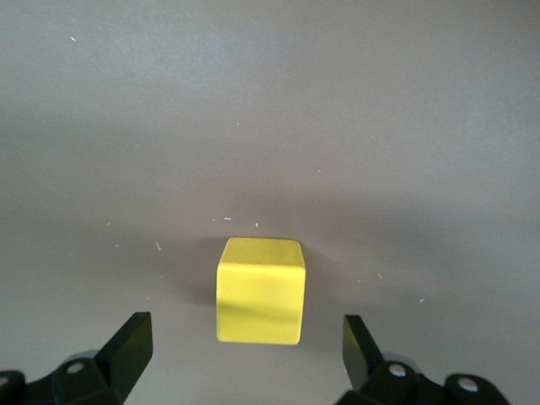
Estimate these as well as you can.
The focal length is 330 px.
Q1. What horizontal-and-vertical displacement aligns the gripper with the yellow block (mm)? No need to be exact. Reply in plain English.
A1. Slide 4 millimeters right and 9 millimeters up.

Q2. How far in front of the tool tip does the yellow block sit along the approach axis, ignoring sideways offset (mm)? No need to be exact. Reply in plain English.
A2. The yellow block: 22 millimeters.

